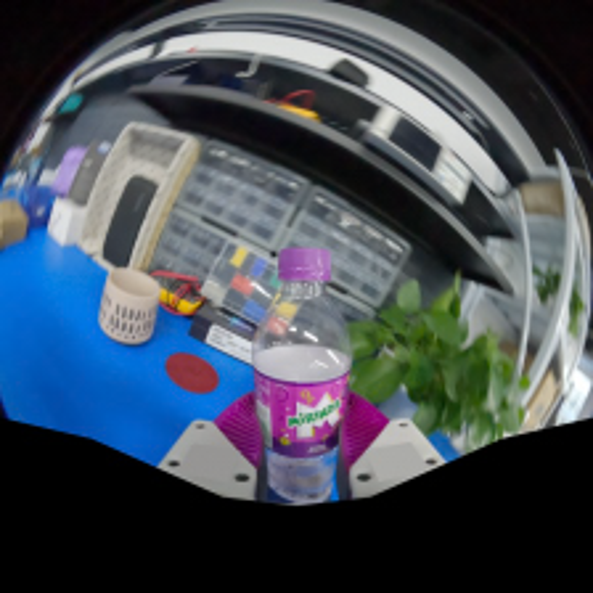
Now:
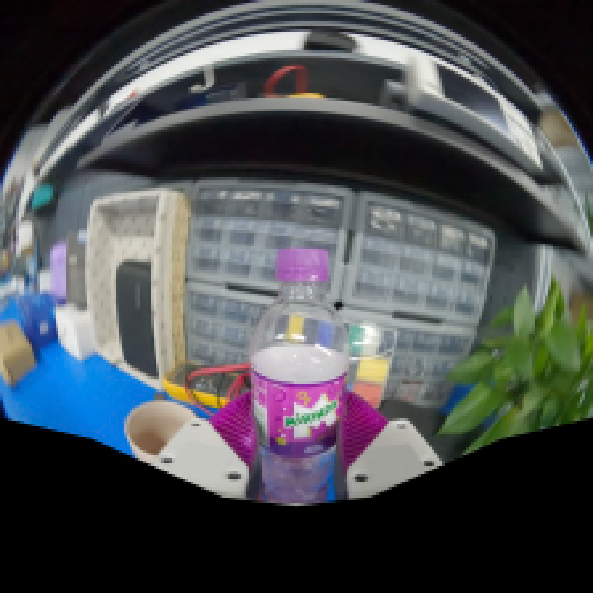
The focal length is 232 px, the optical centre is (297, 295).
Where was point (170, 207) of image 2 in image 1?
[188, 150]
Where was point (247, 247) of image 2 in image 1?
[226, 196]
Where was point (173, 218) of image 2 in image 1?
[187, 158]
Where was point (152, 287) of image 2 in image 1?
[153, 199]
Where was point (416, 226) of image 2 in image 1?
[346, 219]
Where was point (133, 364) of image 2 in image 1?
[107, 257]
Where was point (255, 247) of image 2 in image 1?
[232, 197]
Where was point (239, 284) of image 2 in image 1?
[211, 219]
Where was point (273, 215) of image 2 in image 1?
[252, 180]
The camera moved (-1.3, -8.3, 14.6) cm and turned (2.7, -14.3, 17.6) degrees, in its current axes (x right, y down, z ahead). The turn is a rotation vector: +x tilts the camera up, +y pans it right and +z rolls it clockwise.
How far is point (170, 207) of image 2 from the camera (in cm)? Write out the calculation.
Same point in image 1: (188, 150)
Lens distortion: too large to triangulate
Depth by eye ≈ 29.6 cm
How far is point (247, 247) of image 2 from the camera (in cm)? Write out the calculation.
Same point in image 1: (226, 196)
Lens distortion: too large to triangulate
Depth by eye ≈ 36.8 cm
